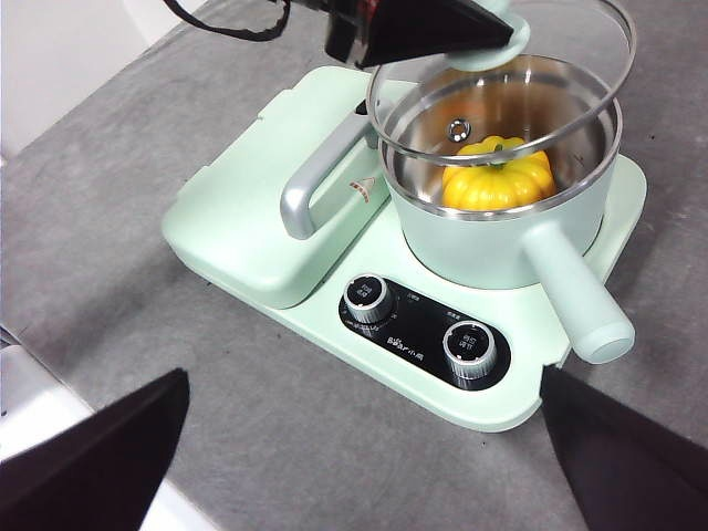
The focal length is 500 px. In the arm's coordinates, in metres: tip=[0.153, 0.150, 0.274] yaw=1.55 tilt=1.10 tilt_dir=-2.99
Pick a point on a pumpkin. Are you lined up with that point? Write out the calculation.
Pumpkin: pixel (498, 177)
Going straight down, the gripper lands: below the image
Gap right in the image ≈ 0.054 m
Gap up in the image ≈ 0.217 m
Image right, in the arm's axes = (cos(yaw), sin(yaw)) = (cos(1.55), sin(1.55)) = (0.021, 1.000)
Image up, in the arm's axes = (-sin(yaw), cos(yaw)) = (-1.000, 0.021)
Move = gap right · image right + gap up · image up = 0.054 · (0.021, 1.000) + 0.217 · (-1.000, 0.021) = (-0.216, 0.059) m
New position = tip + move = (0.153, 0.150) + (-0.216, 0.059) = (-0.063, 0.209) m
Distance to move = √((-0.216)² + 0.059²) = 0.224 m
Lined up (within 0.02 m)? 0.224 ≥ 0.02, so no
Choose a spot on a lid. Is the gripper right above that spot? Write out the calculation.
Lid: pixel (503, 83)
Going straight down, the gripper lands: below the image
Gap right in the image ≈ 0.072 m
Gap up in the image ≈ 0.284 m
Image right, in the arm's axes = (cos(yaw), sin(yaw)) = (cos(1.55), sin(1.55)) = (0.021, 1.000)
Image up, in the arm's axes = (-sin(yaw), cos(yaw)) = (-1.000, 0.021)
Move = gap right · image right + gap up · image up = 0.072 · (0.021, 1.000) + 0.284 · (-1.000, 0.021) = (-0.282, 0.078) m
New position = tip + move = (0.153, 0.150) + (-0.282, 0.078) = (-0.129, 0.228) m
Distance to move = √((-0.282)² + 0.078²) = 0.293 m
Lined up (within 0.02 m)? 0.293 ≥ 0.02, so no
